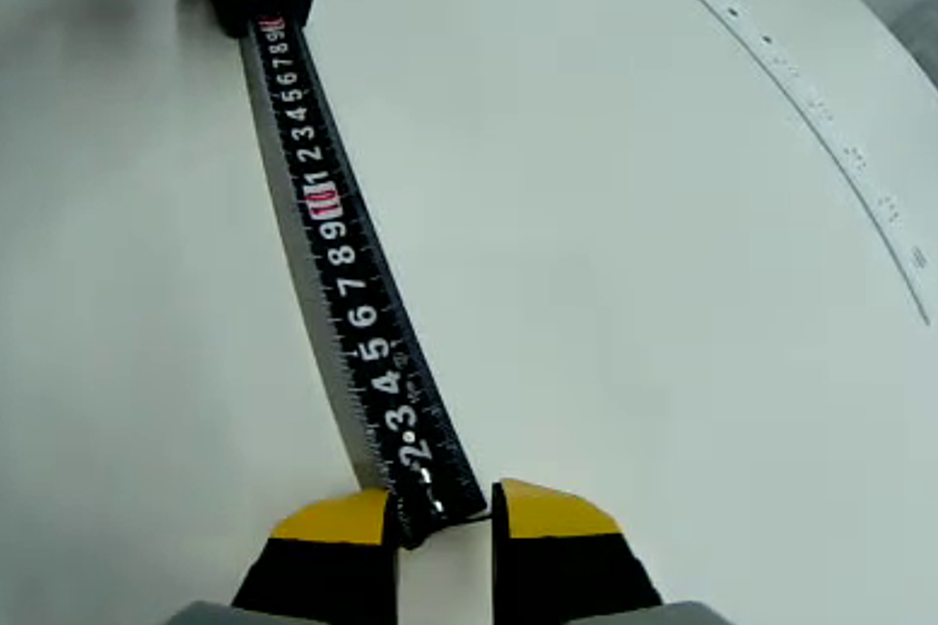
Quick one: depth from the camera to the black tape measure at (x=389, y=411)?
0.124 meters
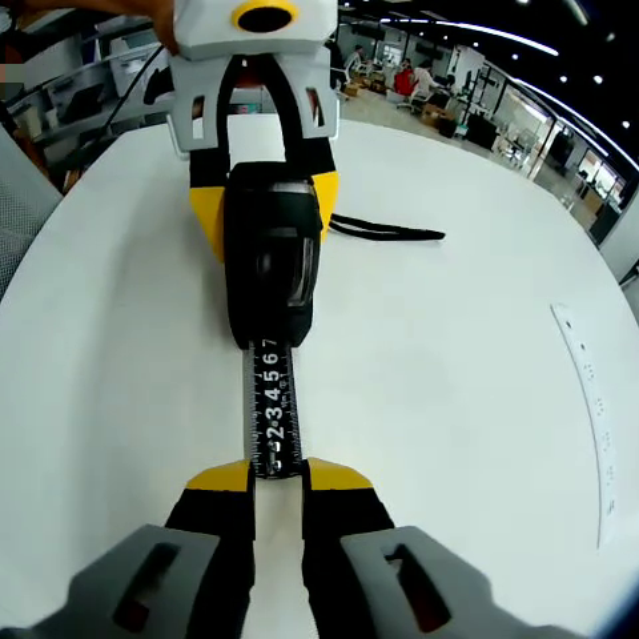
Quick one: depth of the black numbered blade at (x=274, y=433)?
0.126 meters
